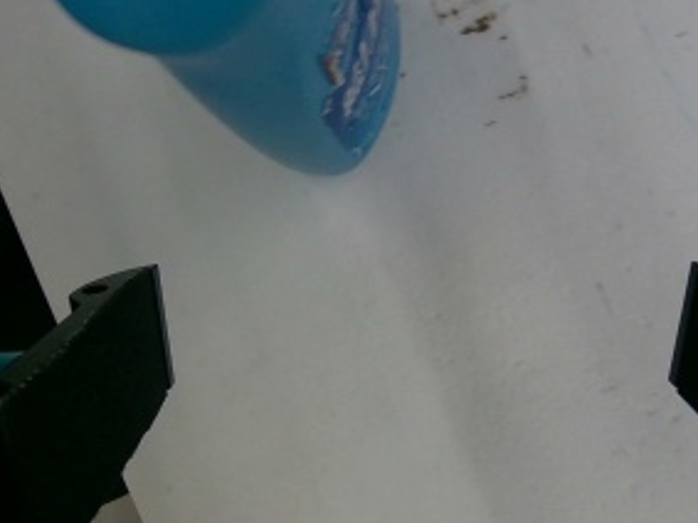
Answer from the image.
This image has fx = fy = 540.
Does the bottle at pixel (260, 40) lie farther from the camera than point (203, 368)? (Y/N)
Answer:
N
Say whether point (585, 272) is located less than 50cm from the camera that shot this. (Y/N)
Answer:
Y
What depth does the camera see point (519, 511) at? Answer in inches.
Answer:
9in
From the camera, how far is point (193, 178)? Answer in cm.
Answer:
25cm
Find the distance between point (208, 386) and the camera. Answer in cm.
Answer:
25cm
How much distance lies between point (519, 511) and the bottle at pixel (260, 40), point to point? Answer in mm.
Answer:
220mm
